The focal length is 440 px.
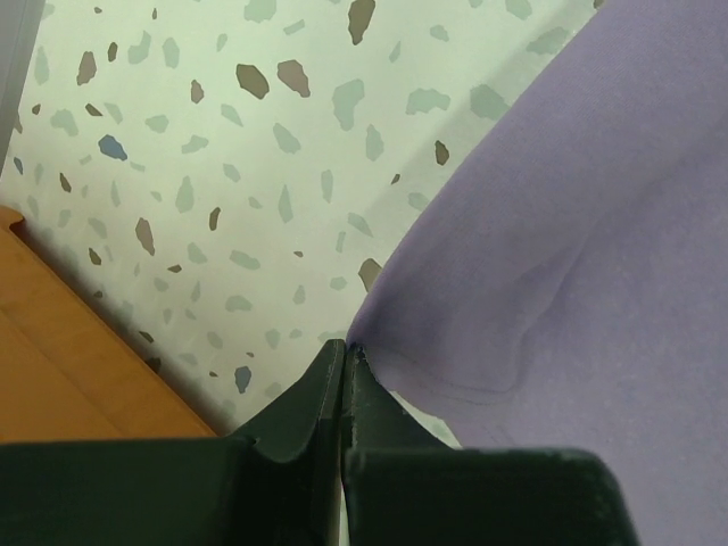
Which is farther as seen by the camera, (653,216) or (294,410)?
(653,216)

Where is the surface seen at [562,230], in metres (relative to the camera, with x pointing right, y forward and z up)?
(0.076, 0.176, 0.018)

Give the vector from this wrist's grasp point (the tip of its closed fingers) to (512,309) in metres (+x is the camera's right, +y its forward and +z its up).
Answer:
(0.069, 0.042, 0.010)

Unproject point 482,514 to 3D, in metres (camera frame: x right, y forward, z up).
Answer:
(0.008, 0.030, -0.016)

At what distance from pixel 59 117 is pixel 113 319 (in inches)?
5.04

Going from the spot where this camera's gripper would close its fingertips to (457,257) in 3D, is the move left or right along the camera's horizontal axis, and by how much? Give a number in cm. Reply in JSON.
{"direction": "right", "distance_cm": 4.3}

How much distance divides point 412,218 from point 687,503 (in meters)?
0.175

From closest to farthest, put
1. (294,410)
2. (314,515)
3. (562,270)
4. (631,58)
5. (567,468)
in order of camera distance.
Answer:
(567,468), (314,515), (294,410), (631,58), (562,270)

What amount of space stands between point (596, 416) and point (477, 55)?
0.164 m

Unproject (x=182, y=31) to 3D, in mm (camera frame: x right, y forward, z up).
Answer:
(-94, 219, 123)

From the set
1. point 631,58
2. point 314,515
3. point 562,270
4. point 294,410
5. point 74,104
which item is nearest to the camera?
point 314,515

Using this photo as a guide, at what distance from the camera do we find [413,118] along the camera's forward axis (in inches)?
7.57

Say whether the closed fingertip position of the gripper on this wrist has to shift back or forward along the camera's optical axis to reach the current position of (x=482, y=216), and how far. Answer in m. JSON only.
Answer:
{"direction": "forward", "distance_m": 0.026}

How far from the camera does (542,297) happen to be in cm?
18.8

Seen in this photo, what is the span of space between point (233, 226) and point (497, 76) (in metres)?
0.150

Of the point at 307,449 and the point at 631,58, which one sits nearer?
the point at 307,449

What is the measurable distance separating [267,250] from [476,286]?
11.3cm

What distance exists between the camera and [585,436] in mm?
201

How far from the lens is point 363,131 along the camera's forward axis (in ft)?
0.660

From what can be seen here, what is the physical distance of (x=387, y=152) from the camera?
200mm

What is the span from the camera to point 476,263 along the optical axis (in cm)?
18.0

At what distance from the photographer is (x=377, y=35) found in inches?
7.41

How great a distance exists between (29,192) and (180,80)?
14.9 cm

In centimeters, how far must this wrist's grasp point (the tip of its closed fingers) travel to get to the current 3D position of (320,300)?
8.8

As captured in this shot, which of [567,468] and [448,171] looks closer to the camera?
[567,468]

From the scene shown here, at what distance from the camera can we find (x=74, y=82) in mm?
252

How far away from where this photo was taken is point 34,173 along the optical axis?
0.283 meters
